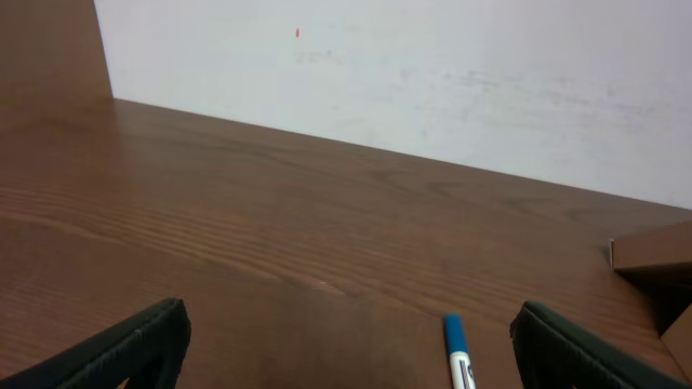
Moving the blue-capped marker at <460, 362> toward the box at <650, 253>: up or down, as seen in the picture?
(a) down (b) up
b

Would moving right or moving left take the gripper away from the box at <650, 253>?
(a) right (b) left
b

Which side should the gripper move toward to increase its distance from the blue cap at <455, 336>?
(a) right (b) left
b

If the blue-capped marker at <460, 362> were picked up and set down at the box at <650, 253>, which way would it have moved across the image: left or right?
(a) left (b) right
b

Which way, up or down in the image, would the box at <650, 253> have to slide to end up at the blue cap at <455, 336>?
(a) down (b) up
a

